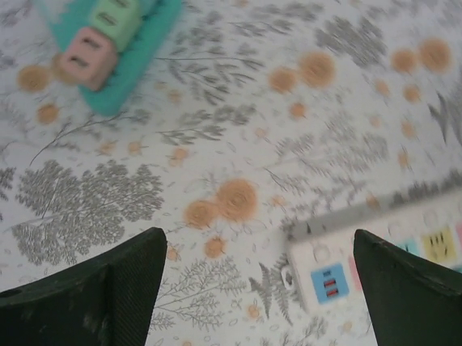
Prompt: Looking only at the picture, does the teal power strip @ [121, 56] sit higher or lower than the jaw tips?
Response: higher

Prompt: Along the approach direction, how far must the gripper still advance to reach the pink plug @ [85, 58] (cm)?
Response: 16.5

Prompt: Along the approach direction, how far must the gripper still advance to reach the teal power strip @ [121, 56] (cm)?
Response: 21.0

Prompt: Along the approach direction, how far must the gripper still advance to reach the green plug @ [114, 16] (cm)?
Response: 19.7

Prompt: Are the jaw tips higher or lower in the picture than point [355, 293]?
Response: higher

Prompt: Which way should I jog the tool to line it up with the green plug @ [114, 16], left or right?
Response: left

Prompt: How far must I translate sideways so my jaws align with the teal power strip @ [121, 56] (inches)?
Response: 5.2 left

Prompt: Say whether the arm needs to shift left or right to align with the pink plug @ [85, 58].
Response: left

